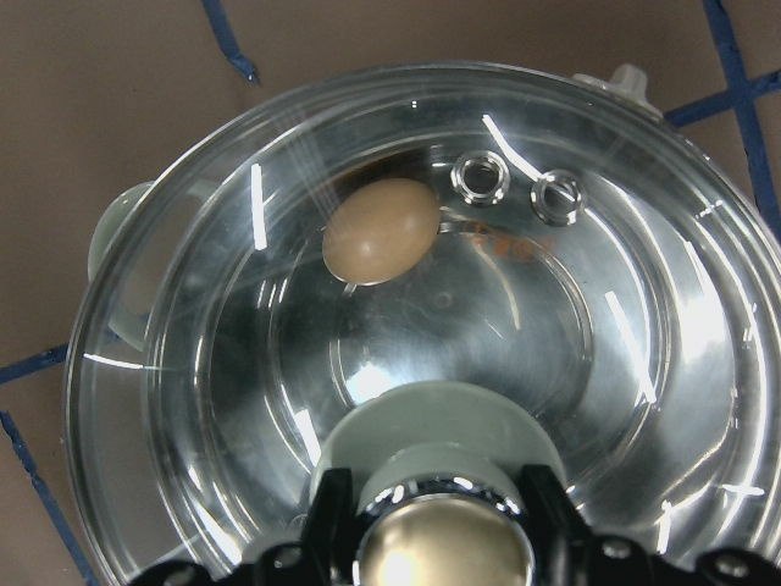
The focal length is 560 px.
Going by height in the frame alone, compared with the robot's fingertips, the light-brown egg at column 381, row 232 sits higher.
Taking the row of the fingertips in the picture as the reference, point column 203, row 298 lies above it.
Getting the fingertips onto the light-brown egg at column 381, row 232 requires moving 1.8 cm to the left, 7.7 cm up and 9.9 cm forward.
